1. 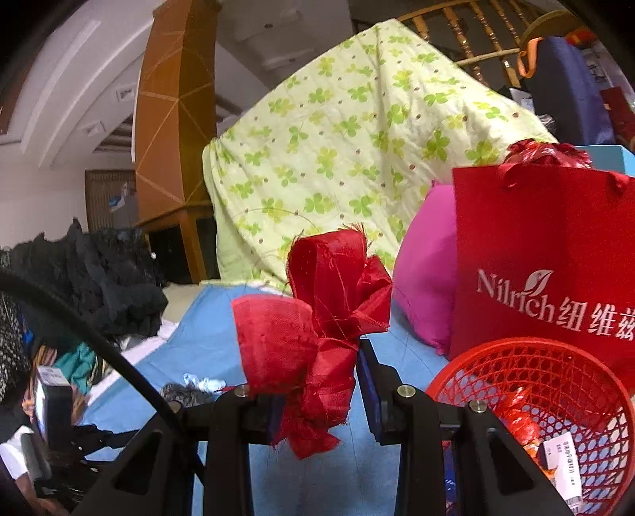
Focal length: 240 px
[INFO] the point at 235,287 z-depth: 79 cm.
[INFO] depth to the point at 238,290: 78 cm.
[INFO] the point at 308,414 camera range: 9 cm.
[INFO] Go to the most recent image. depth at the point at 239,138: 104 cm.
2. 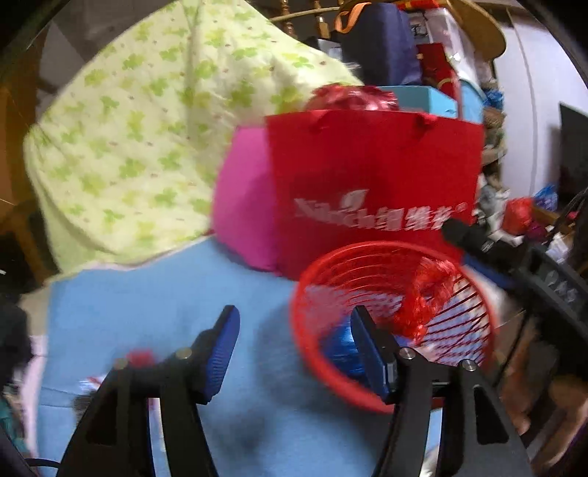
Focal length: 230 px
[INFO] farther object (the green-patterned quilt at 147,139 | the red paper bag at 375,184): The green-patterned quilt.
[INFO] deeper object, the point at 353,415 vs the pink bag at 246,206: The pink bag at 246,206.
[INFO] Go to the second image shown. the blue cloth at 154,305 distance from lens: 45 cm.
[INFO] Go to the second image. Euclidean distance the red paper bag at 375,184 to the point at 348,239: 10 cm.
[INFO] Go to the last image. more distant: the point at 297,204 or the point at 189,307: The point at 189,307.
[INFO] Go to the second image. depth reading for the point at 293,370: 29 cm.
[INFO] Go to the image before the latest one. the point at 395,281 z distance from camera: 62 cm.
